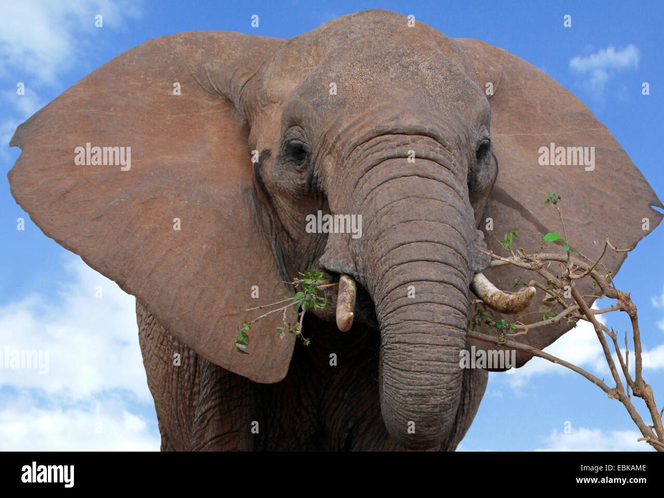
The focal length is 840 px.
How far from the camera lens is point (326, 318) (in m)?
4.40

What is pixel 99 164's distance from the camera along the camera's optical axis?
5140 mm

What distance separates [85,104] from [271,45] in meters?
1.27

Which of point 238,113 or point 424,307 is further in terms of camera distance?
point 238,113

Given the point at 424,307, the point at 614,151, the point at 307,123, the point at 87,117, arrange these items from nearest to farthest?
the point at 424,307 → the point at 307,123 → the point at 87,117 → the point at 614,151

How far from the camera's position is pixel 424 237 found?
3876 millimetres

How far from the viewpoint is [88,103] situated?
541 cm

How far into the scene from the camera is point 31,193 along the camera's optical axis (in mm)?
5063

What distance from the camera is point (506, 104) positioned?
5.99 meters

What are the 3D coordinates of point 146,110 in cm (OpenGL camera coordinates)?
(-119, 89, -542)

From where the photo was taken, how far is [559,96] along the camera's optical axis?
20.6 feet

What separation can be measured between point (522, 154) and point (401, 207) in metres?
2.14

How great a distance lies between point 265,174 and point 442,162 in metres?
1.10

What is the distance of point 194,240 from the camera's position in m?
4.82

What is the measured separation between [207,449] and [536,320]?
2224 mm

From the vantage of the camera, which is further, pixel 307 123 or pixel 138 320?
pixel 138 320

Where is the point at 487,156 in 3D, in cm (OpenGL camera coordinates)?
(87, 52, -472)

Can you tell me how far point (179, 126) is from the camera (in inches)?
212

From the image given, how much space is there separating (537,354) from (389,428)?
948 mm

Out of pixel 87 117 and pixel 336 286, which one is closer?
pixel 336 286

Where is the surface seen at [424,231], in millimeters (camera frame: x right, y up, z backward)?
(427, 83, -3892)

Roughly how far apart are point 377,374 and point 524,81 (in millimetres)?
2449

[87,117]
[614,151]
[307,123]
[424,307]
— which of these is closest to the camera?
[424,307]
